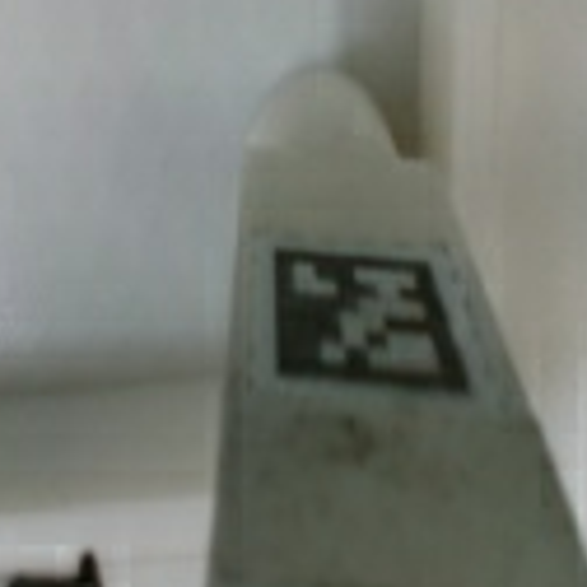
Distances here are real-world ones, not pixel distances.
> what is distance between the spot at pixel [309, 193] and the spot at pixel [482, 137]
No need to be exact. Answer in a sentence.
The distance of the spot at pixel [309, 193] from the spot at pixel [482, 137] is about 0.03 m.
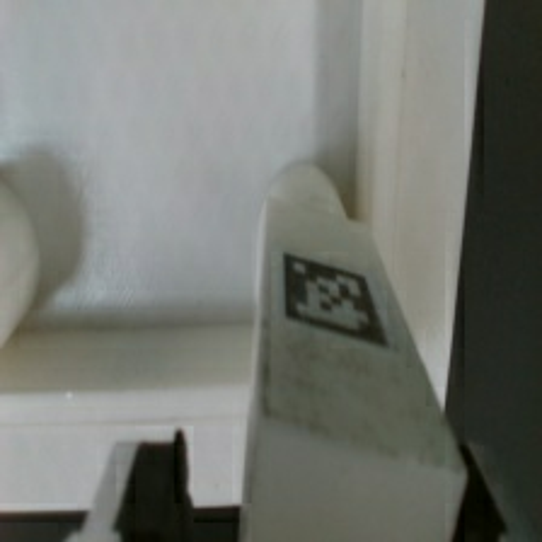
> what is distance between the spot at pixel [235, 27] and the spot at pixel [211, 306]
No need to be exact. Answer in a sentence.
The distance of the spot at pixel [235, 27] from the spot at pixel [211, 306] is about 0.06 m.
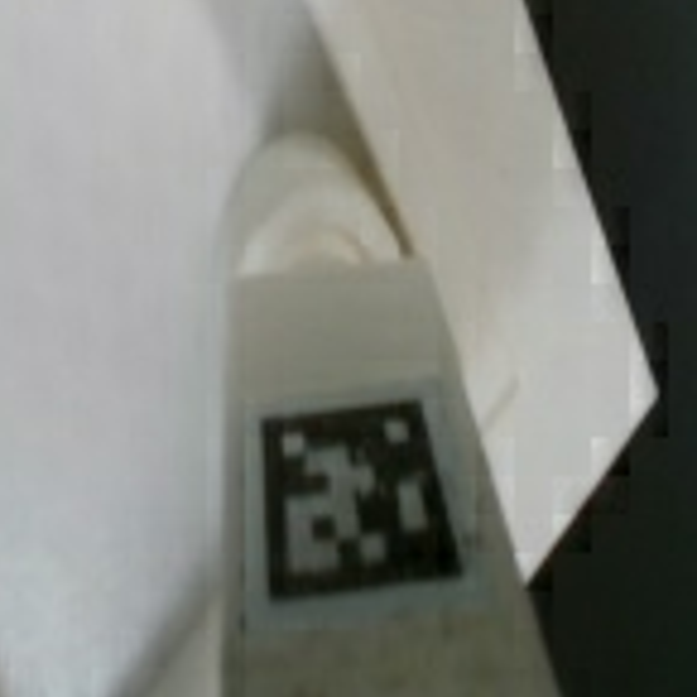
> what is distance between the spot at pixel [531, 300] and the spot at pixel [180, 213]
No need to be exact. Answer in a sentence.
The distance of the spot at pixel [531, 300] from the spot at pixel [180, 213] is about 0.07 m.
